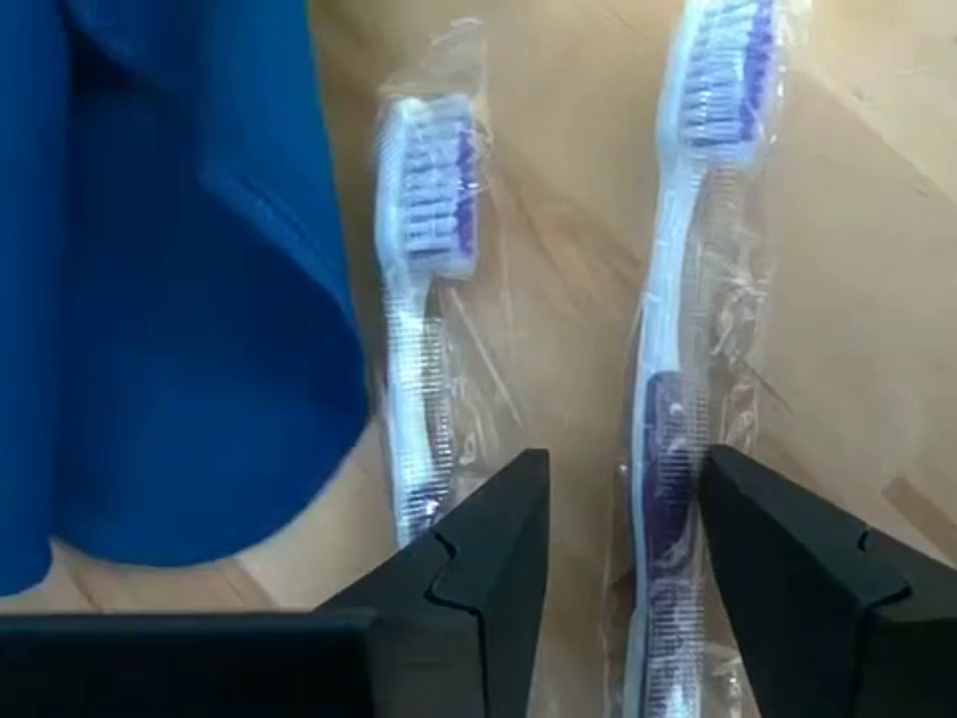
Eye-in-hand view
I need the offset from my fingertips to the blue pouch at <124, 280> along my own left/right, up/down and forward/back axes. A rough figure will do. Reply in plain English. To get to the blue pouch at <124, 280>: 9 cm to the left, 3 cm up and 1 cm forward.
